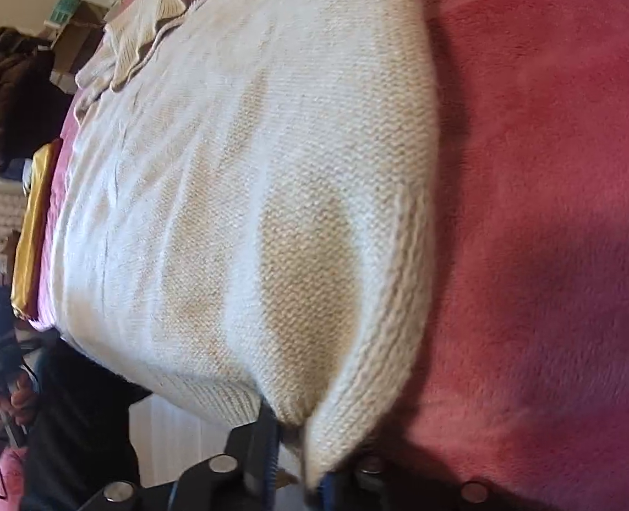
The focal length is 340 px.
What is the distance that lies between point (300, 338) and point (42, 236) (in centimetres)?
74.2

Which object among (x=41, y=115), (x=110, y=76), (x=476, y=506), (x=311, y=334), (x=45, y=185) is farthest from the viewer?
(x=41, y=115)

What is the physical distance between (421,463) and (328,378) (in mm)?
41

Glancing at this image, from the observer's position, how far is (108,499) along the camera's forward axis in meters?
0.055

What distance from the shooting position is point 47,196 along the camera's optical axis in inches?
21.97

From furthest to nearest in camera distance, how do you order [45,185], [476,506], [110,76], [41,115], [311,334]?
[41,115]
[45,185]
[110,76]
[311,334]
[476,506]

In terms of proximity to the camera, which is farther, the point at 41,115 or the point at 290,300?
the point at 41,115

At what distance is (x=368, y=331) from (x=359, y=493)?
43 millimetres

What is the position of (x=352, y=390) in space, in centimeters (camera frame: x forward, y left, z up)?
(8.4, -1.0, -3.5)

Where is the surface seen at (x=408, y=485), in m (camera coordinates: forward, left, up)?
(0.069, -0.025, -0.057)

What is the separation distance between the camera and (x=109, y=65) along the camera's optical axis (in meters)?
0.333

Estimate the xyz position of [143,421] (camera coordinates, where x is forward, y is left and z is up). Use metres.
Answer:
(0.993, 0.612, -0.576)

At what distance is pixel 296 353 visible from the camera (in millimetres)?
94

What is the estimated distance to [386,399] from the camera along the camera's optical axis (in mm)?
82

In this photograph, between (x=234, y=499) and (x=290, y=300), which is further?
(x=290, y=300)

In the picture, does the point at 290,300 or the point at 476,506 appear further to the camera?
the point at 290,300

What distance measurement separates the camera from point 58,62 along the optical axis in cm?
141.0

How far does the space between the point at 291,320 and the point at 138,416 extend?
1256mm

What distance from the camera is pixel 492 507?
5.8cm

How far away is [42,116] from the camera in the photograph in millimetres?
876

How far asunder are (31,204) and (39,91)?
65.7 cm

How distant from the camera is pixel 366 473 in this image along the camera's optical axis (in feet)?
0.245

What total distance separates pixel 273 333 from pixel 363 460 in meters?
0.046
